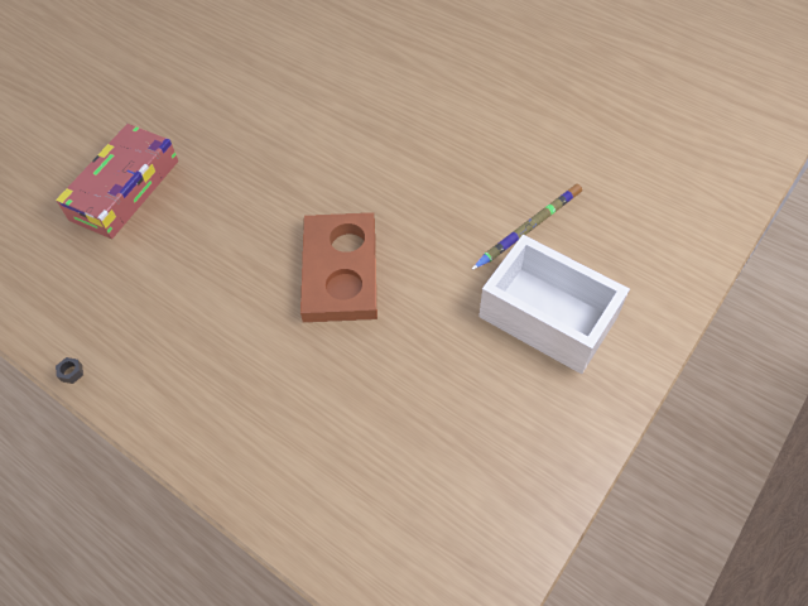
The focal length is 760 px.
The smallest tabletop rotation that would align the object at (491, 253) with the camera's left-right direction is 41°.
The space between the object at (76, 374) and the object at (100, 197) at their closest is 13.4 cm.
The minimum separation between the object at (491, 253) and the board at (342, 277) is 8.9 cm.
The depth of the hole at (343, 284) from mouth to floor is 0.8 cm.
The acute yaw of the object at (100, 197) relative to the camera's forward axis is 28°.
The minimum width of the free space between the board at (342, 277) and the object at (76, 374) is 19.4 cm.
